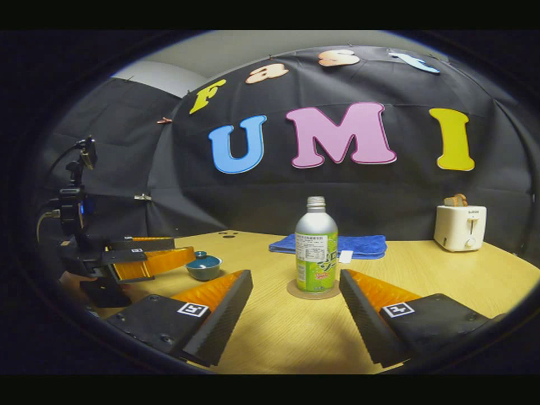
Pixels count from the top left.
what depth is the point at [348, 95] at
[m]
About 0.501 meters.
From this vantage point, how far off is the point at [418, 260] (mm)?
It's 319 millimeters away.
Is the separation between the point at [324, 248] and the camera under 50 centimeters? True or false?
True.
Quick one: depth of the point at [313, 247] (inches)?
Approximately 9.6 inches.
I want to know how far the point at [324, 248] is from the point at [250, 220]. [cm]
About 55.8 centimeters.
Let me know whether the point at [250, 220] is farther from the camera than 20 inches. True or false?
True.
